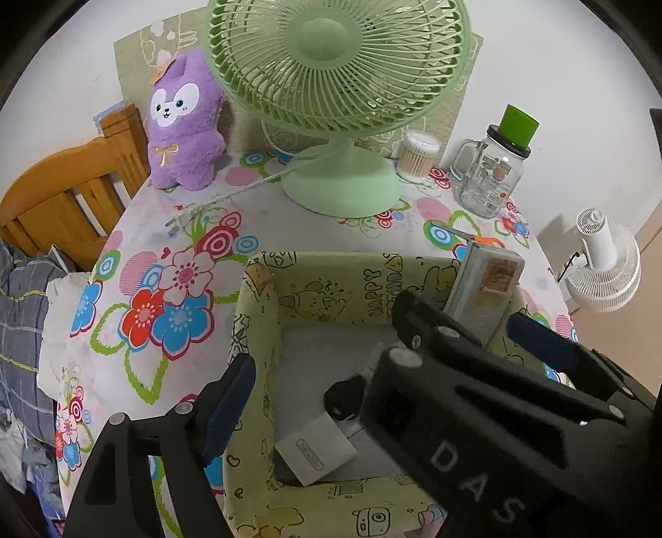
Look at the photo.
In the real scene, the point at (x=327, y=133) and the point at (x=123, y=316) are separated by 29 cm, point to point.
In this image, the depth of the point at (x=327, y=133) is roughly 21 cm.
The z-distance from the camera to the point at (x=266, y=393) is 15 cm.
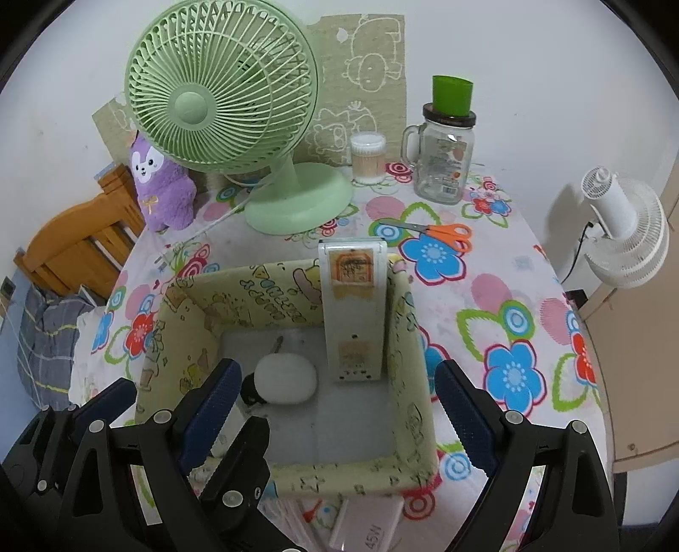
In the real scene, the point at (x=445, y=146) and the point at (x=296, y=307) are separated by 27 cm, point to point.
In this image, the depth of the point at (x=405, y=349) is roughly 15 cm.
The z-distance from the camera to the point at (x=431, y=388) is 22 cm.
